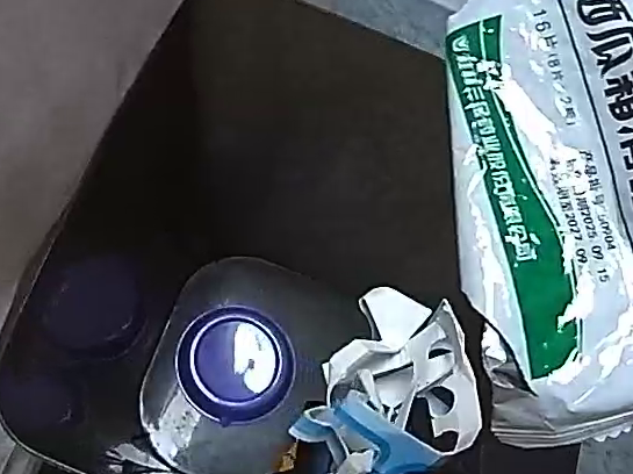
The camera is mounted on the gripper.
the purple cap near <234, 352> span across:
2.8 inches.
